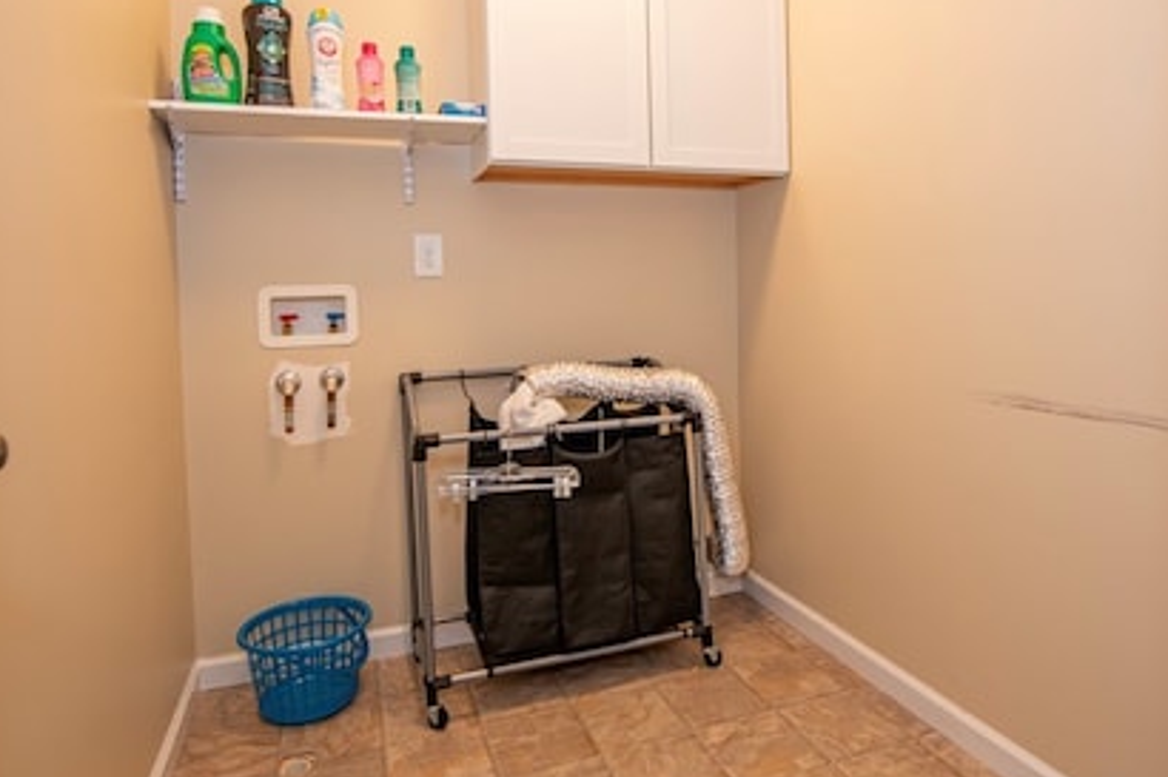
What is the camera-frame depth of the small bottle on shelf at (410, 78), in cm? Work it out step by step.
Edges: (406, 43), (410, 114)
Physical size across the view ≈ 18.9 cm
Size in the image = √((410 − 406)² + (114 − 43)²) = 71 px
Focal length ≈ 700 px
Distance from the camera = focal length × physical size / size in the image = 700 × 18.9 / 71 = 186.3 cm
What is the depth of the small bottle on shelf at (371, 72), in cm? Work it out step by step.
Edges: (369, 41), (372, 112)
Physical size across the view ≈ 19.1 cm
Size in the image = √((372 − 369)² + (112 − 41)²) = 71 px
Distance from the camera = focal length × physical size / size in the image = 700 × 19.1 / 71 = 188.3 cm
